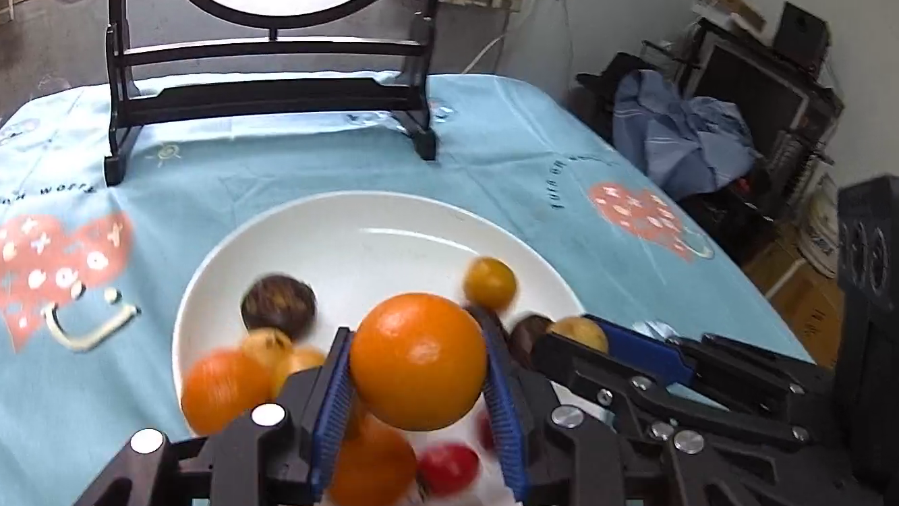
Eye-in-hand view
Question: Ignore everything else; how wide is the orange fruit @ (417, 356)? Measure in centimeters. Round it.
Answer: 4 centimeters

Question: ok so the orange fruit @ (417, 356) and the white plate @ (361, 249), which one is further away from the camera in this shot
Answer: the white plate

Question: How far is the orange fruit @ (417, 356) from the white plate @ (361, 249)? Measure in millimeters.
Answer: 218 millimeters

